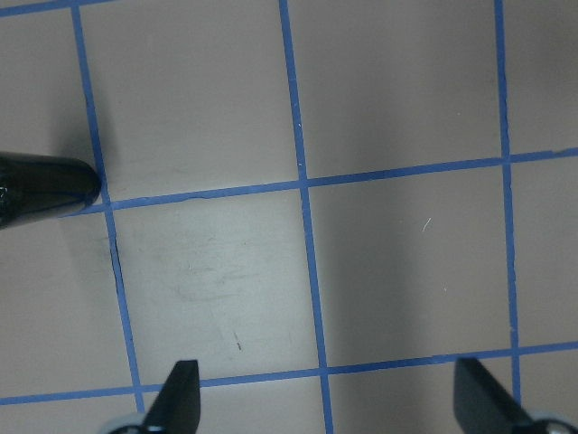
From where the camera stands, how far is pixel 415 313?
51.8cm

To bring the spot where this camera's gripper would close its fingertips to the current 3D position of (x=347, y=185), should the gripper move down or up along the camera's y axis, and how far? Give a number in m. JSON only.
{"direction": "up", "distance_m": 0.095}

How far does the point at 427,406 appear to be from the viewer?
1.744ft

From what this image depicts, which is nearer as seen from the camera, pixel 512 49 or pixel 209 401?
pixel 512 49

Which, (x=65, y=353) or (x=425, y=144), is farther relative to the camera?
(x=65, y=353)

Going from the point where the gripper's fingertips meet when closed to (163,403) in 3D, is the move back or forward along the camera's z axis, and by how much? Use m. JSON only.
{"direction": "back", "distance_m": 0.044}

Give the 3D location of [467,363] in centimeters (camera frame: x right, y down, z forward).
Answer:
(5.8, 4.9, 13.9)

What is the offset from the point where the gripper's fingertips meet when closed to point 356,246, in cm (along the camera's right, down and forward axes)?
(6.5, -2.2, 34.9)

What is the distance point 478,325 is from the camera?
51.8 cm

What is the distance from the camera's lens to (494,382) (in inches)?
4.92

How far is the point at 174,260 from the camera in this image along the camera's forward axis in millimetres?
517

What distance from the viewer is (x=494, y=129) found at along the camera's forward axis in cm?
48.9

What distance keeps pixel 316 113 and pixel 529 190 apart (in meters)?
0.270

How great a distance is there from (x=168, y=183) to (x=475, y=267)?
38.7 centimetres

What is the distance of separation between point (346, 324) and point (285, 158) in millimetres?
218

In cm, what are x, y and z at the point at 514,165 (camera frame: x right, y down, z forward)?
(26.2, -6.1, 49.4)

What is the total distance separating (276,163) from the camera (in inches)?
19.68

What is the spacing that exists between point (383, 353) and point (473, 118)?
30.5 cm

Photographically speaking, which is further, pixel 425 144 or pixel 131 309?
pixel 131 309

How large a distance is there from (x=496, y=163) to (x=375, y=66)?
183 millimetres

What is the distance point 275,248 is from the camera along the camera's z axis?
51.2 centimetres

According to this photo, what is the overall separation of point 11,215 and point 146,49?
0.242 meters

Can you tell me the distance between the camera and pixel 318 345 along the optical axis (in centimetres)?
52.6

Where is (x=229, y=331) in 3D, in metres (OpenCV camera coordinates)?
(-0.079, 0.145, 0.526)

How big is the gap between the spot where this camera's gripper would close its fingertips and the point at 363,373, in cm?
40.2
